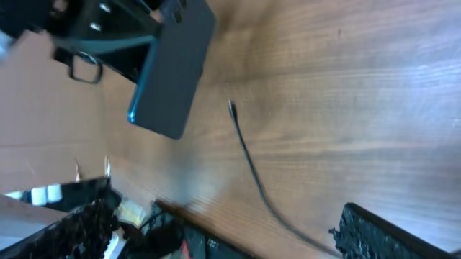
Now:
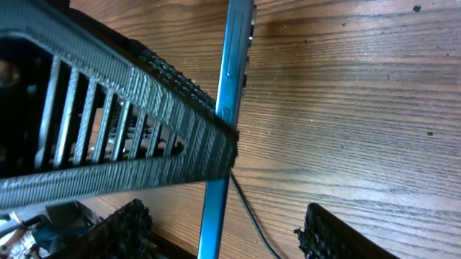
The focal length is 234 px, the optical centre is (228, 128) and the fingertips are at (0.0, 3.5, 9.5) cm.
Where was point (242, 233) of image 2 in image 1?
[249, 197]
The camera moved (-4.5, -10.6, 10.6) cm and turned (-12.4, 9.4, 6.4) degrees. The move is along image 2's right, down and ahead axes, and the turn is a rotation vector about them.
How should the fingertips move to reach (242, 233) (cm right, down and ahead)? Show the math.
In image 1: (249, 197)
Lens distortion: small
Without the rotation = (249, 197) rotated by (12.4, -9.4, -6.4) degrees = (215, 144)
Parallax in y = 144 - 233 = -89 px
Pixels from centre = 144 - 128 = 16 px
Depth = (focal length × move down - pixels from centre × move ahead) / parallax = (234 × (-10.6) - 16 × 10.6) / (-89) = (-2480.4 - 169.6) / (-89) = -2650 / (-89) = 29.8 cm
Right of the camera = (x - centre x) × depth / focal length = (242 - 228) × 29.8 / 234 = 1.8 cm
Down from the camera = (y - centre y) × depth / focal length = (233 - 128) × 29.8 / 234 = 13.4 cm
Offset = (right, down, depth) - fingertips = (1.8, 13.4, 29.8) - (0.0, 3.5, 9.5) = (1.8, 9.9, 20.3) cm
If I closed now, would that point be between the fingertips? no
